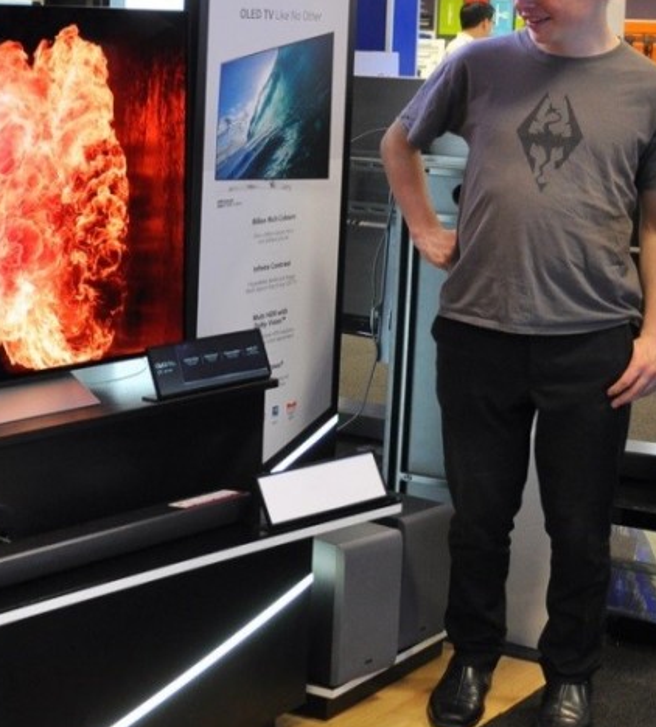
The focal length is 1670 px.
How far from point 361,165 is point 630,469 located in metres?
1.02

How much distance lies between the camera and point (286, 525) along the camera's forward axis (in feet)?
10.2

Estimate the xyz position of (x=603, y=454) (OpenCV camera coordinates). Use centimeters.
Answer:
(52, 17, 322)

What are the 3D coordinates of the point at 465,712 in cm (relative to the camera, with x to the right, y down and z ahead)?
(27, 68, 338)

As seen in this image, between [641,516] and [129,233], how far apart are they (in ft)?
4.97

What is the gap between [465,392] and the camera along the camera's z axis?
3.27 metres

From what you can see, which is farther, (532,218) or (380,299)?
(380,299)

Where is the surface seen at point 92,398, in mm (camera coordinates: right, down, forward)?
(-434, 65, 3069)

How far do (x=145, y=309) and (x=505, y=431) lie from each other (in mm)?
739

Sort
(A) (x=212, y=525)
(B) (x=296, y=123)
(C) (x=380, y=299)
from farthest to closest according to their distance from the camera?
(C) (x=380, y=299), (B) (x=296, y=123), (A) (x=212, y=525)

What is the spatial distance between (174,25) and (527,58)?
0.69 meters

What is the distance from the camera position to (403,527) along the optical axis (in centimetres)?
356

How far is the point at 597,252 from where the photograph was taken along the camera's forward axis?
10.2 ft

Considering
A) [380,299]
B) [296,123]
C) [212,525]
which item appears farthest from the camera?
[380,299]

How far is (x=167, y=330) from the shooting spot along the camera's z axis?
334cm

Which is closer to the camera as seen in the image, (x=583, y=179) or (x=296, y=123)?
(x=583, y=179)

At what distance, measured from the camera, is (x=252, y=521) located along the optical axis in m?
3.14

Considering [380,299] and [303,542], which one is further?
[380,299]

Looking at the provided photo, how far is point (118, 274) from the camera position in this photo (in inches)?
125

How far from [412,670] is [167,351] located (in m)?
1.00

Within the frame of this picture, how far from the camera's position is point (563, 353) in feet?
10.3

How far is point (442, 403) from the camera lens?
3.35 metres

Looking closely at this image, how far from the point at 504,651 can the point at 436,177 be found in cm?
108
